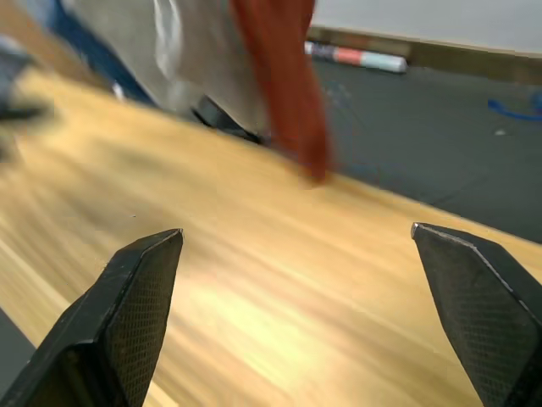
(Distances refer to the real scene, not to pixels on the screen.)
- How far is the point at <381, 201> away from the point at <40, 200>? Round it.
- 16in
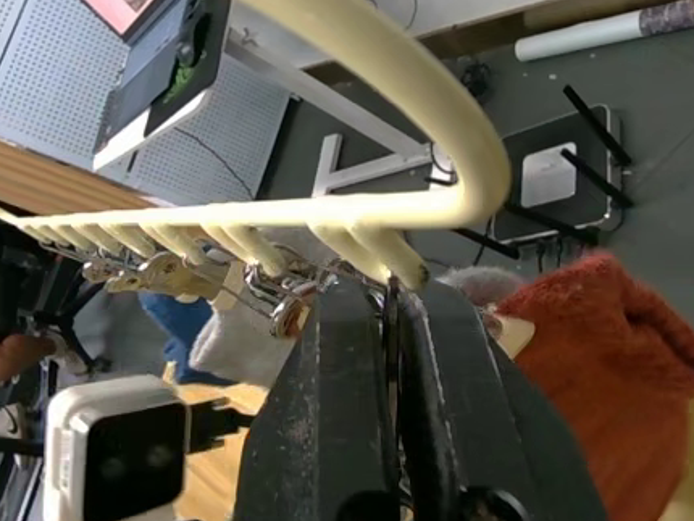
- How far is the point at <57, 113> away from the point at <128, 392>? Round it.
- 61in
